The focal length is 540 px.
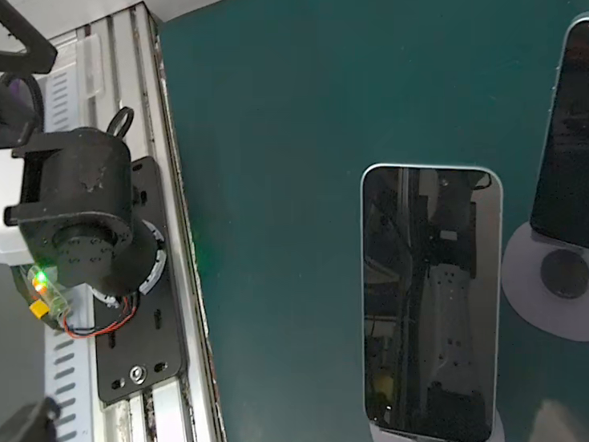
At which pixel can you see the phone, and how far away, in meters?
(427, 302), 0.300 meters

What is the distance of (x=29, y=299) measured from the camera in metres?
0.472

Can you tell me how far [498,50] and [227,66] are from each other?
273mm

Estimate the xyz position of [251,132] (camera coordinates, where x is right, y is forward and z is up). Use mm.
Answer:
(-41, 519, 83)

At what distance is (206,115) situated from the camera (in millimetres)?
541

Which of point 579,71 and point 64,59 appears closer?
point 579,71

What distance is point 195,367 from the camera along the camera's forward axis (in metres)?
0.440

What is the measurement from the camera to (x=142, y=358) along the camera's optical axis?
0.441 metres

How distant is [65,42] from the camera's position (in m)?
0.633

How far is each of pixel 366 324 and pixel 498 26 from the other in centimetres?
33.7

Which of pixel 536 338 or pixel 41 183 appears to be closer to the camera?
pixel 41 183

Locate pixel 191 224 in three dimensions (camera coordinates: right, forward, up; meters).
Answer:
(-0.092, 0.493, 0.001)

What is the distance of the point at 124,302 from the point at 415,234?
26.7 centimetres

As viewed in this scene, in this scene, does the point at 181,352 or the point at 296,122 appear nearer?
the point at 181,352

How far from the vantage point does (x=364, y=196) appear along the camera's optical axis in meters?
0.290

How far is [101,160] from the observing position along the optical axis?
36.7cm

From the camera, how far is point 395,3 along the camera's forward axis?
54.6 centimetres

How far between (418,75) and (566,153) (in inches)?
8.49
